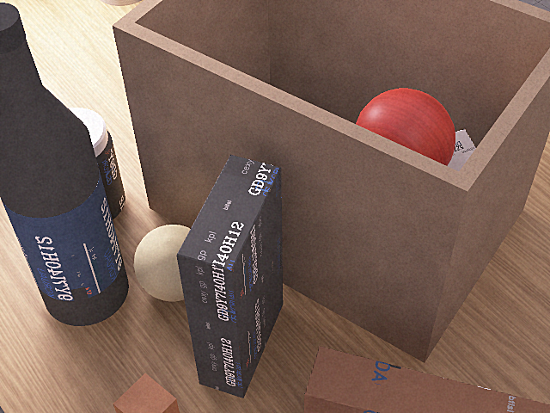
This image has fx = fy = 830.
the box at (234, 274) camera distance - 0.55 meters
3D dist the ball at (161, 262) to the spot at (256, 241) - 0.14 meters
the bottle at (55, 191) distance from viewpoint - 0.59 meters
